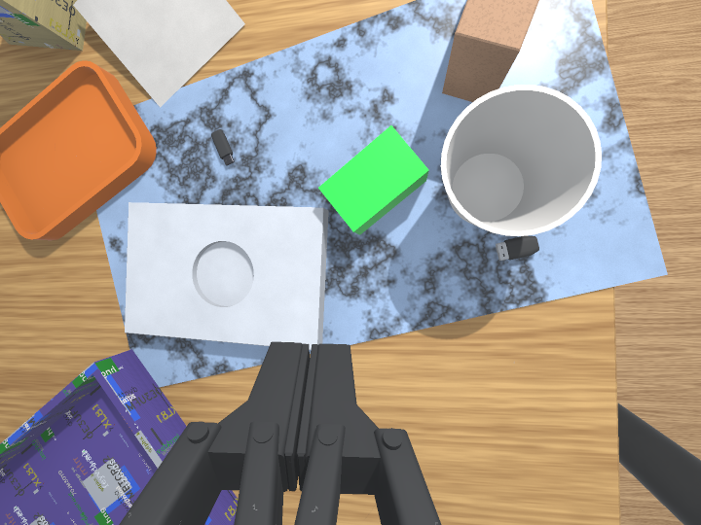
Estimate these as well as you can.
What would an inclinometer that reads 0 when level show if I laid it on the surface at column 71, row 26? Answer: 90°.
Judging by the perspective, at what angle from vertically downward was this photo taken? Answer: 9°.
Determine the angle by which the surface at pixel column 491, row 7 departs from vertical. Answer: 90°.
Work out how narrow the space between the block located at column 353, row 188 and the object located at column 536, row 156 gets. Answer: 11 mm.
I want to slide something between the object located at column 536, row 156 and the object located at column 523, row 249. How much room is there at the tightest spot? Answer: 12 mm.
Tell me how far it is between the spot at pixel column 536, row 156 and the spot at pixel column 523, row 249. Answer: 65 mm.
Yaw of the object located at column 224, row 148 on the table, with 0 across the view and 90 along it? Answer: 66°.
